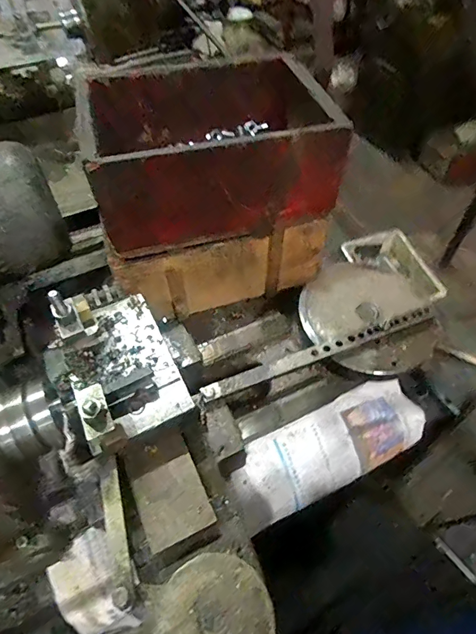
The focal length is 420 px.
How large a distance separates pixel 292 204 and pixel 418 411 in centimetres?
37.3

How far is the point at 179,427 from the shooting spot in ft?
1.548

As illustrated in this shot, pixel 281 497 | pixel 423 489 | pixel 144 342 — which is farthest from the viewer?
pixel 423 489

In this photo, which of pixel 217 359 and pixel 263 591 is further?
pixel 217 359

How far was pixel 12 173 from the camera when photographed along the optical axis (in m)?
0.562

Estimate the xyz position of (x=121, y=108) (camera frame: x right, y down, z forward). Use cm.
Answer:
(-18.7, -33.4, 66.7)

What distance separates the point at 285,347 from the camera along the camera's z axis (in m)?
0.599

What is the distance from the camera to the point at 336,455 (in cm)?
59.9

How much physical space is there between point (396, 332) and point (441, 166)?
7.147 feet

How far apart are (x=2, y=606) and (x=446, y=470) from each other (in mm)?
1154

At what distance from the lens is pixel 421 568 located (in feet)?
1.804

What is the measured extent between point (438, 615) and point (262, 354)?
15.29 inches

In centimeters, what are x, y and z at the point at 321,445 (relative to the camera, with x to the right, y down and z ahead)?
(11.9, 18.5, 59.8)

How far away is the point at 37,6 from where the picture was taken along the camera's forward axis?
2098 mm

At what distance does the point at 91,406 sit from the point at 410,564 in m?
0.470

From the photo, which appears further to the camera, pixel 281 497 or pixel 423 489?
pixel 423 489

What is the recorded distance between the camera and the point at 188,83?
0.669 meters

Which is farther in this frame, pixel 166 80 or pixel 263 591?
pixel 166 80

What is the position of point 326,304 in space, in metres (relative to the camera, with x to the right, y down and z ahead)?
(0.127, -0.018, 0.599)

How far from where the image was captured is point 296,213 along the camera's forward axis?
648 mm

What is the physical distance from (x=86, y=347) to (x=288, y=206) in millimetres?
357

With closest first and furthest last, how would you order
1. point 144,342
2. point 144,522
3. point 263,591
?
point 263,591, point 144,522, point 144,342

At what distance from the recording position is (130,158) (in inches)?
19.69
